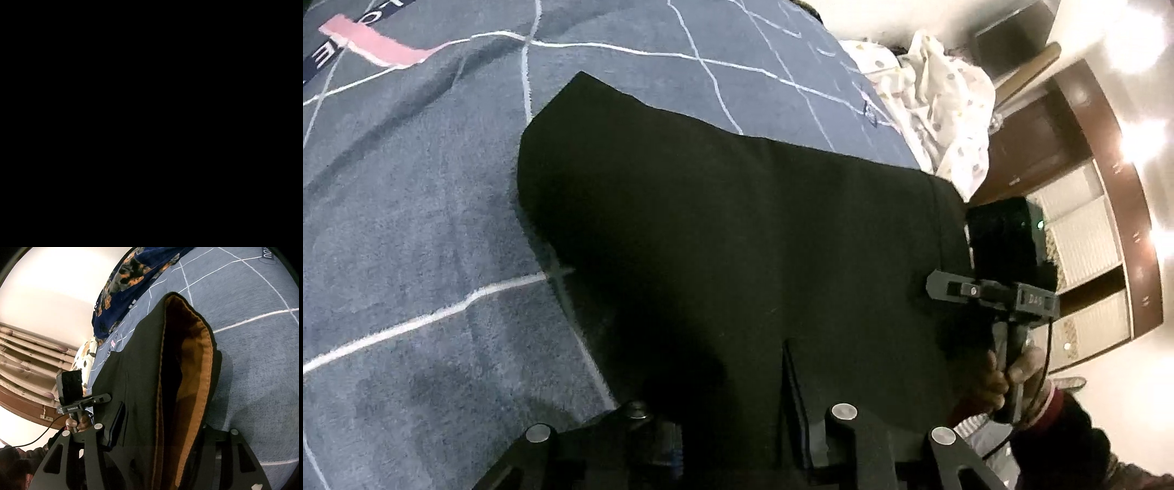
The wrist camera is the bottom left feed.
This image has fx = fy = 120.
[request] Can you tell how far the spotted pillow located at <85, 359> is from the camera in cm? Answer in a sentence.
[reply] The spotted pillow located at <85, 359> appears at a camera distance of 80.6 centimetres.
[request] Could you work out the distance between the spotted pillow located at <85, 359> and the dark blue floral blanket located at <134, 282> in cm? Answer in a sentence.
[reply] The straight-line distance between the spotted pillow located at <85, 359> and the dark blue floral blanket located at <134, 282> is 70.1 centimetres.
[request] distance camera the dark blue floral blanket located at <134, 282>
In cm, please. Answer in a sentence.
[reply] Seen from the camera, the dark blue floral blanket located at <134, 282> lies at a depth of 30.3 centimetres.
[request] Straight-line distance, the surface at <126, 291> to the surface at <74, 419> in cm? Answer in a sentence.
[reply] Between the surface at <126, 291> and the surface at <74, 419>, the distance is 44.7 centimetres.
